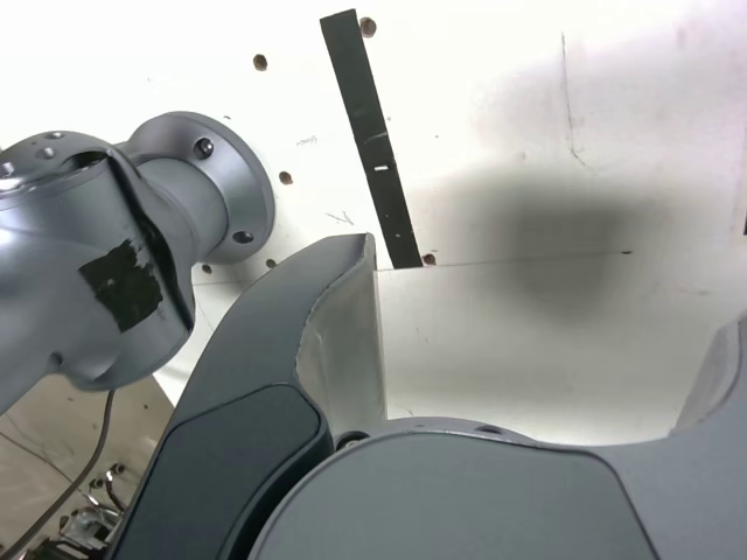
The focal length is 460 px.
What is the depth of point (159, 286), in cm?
23.1
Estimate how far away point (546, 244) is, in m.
0.261
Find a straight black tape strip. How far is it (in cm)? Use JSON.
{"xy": [374, 140], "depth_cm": 25.5}
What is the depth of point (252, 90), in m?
0.258
